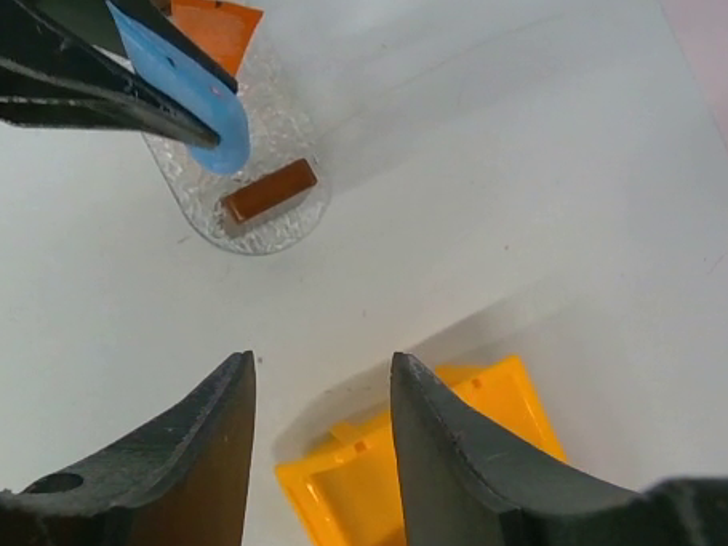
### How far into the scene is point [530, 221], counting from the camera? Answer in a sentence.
The camera sees point [530, 221] at a depth of 52.0 cm.

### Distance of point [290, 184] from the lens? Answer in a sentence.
Looking through the camera, point [290, 184] is about 39.3 cm away.

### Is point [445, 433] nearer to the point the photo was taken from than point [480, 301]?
yes

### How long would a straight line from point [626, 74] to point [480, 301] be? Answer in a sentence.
Point [480, 301] lies at a distance from point [626, 74] of about 24.0 cm.

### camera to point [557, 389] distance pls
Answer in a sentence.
From the lens, point [557, 389] is about 51.4 cm away.

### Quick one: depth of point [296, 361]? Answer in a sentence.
Point [296, 361] has a depth from the camera of 46.4 cm.

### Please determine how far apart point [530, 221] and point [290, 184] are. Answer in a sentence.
The actual distance between point [530, 221] and point [290, 184] is close to 22.2 cm.

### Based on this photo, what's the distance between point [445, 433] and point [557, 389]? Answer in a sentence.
From point [445, 433] to point [557, 389] it is 45.1 cm.

